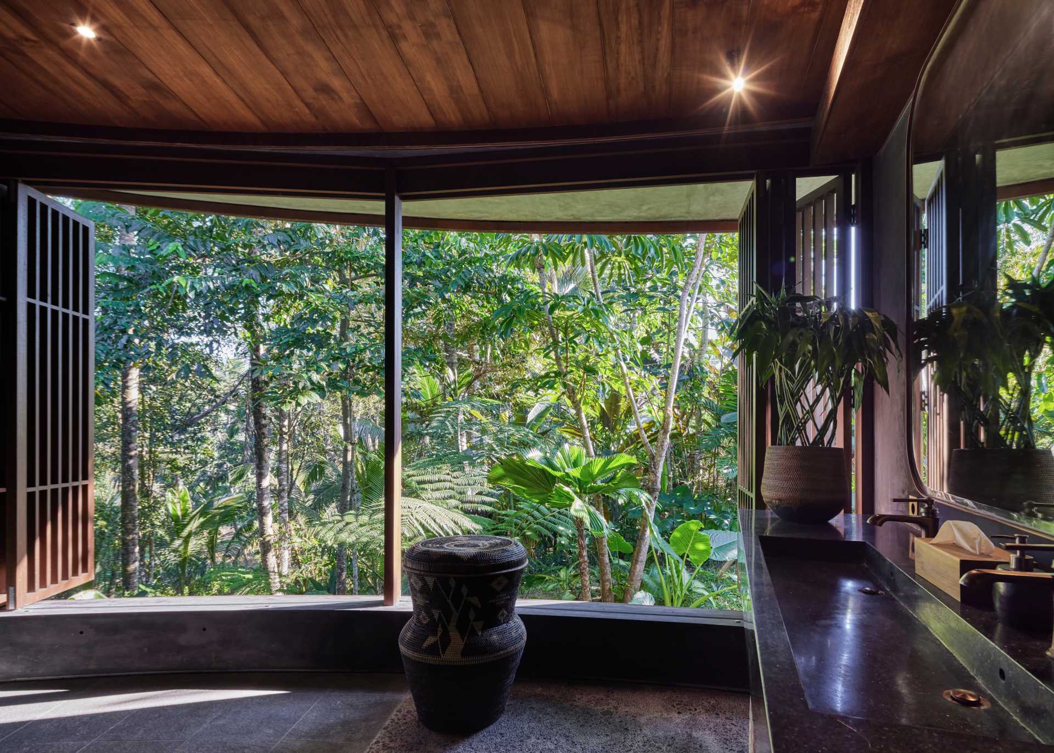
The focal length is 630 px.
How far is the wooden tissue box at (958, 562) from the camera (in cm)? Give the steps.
Endpoints: (913, 551), (1008, 563)
True span: about 15.6 cm
Span in pixels = sqrt((1008 - 913)^2 + (563 - 551)^2) = 96 px
Distance from the camera = focal length * true span / span in pixels = 630 * 15.6 / 96 = 102.4 cm
